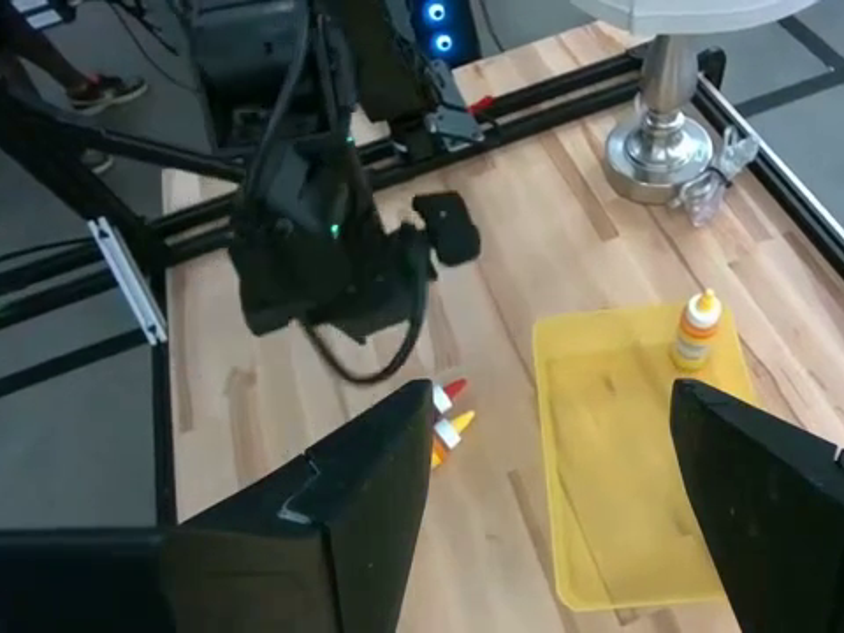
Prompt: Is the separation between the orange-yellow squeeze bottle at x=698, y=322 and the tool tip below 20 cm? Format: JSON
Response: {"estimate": false}

